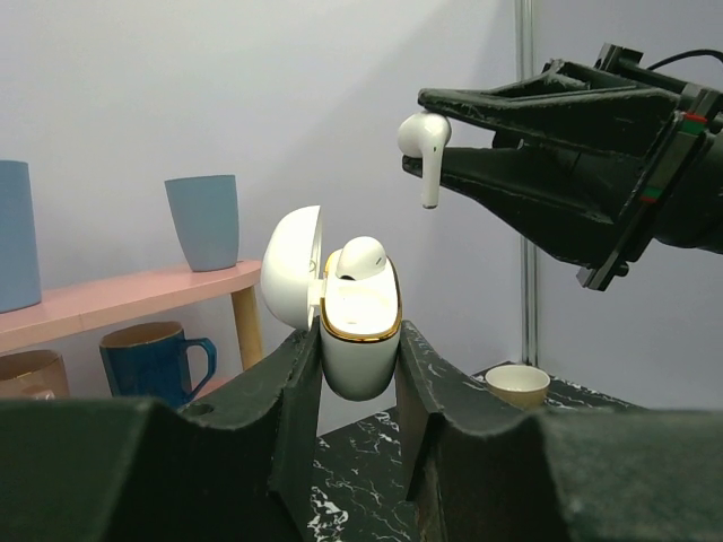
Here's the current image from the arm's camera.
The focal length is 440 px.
The real-world distance between pixel (208, 351) and pixel (475, 356) is approximately 69 cm.
The real-world distance between pixel (665, 55) and pixel (59, 265) is approximately 96 cm.
Pixel (475, 356) appears at a camera distance of 100 cm.
